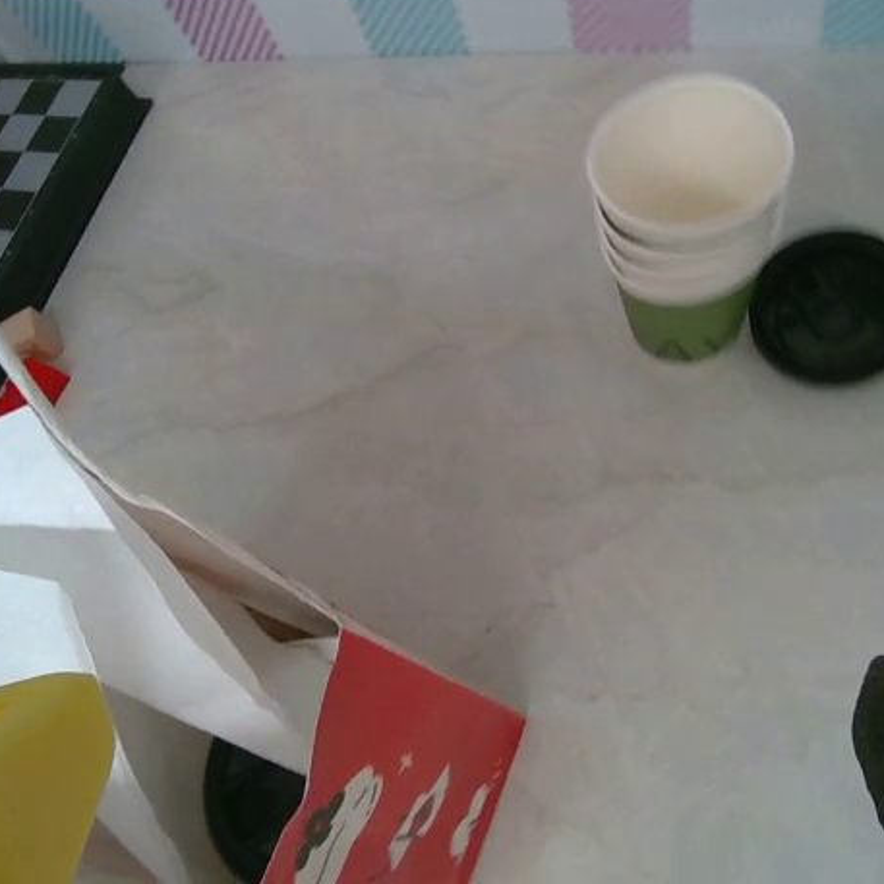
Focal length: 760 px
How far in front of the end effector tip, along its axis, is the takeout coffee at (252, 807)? 12.9 centimeters.
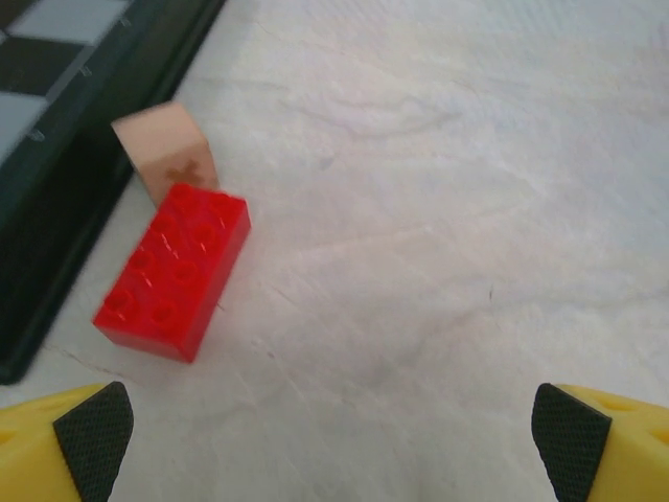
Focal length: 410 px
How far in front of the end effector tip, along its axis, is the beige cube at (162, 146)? 9.6 centimeters.
